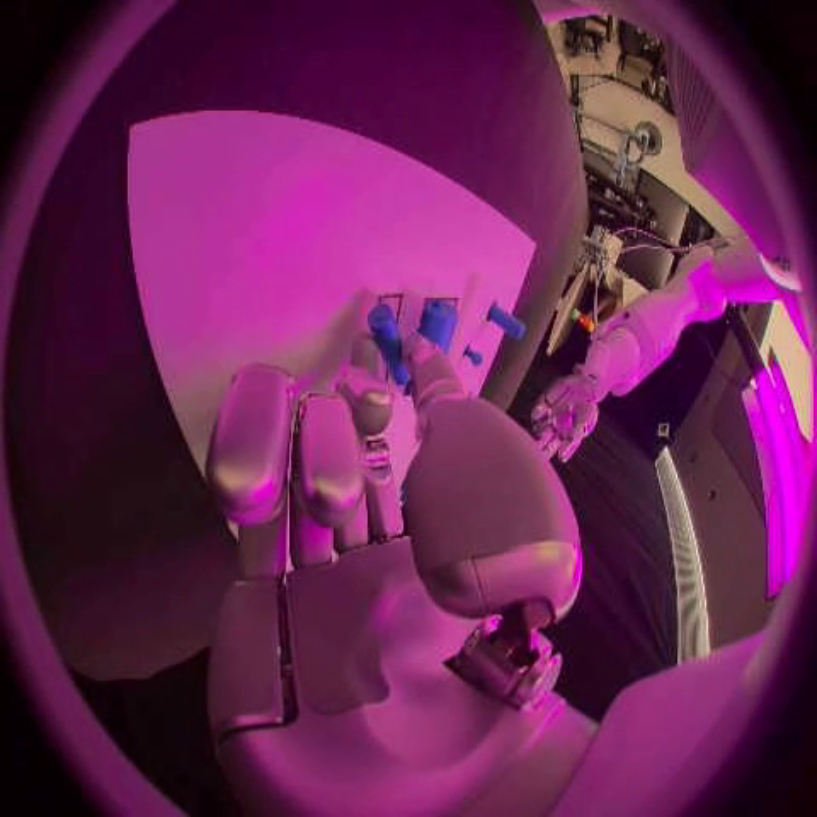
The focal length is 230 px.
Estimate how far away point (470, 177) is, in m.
0.134
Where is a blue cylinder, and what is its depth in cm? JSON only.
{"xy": [438, 322], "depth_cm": 14.5}
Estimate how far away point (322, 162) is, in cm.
7.5
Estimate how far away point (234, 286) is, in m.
0.078
